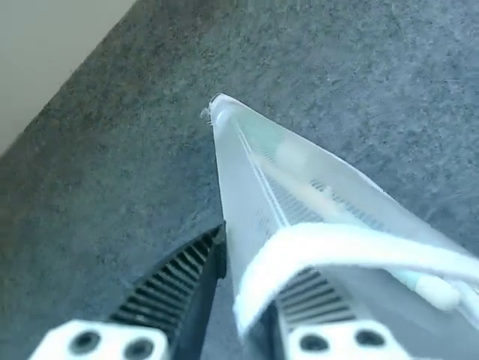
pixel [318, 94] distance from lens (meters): 0.338
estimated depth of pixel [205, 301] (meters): 0.112
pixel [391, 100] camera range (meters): 0.319
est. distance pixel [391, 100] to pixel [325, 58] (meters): 0.077
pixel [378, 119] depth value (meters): 0.319
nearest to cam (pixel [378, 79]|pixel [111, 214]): pixel [378, 79]
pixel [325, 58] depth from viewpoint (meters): 0.343
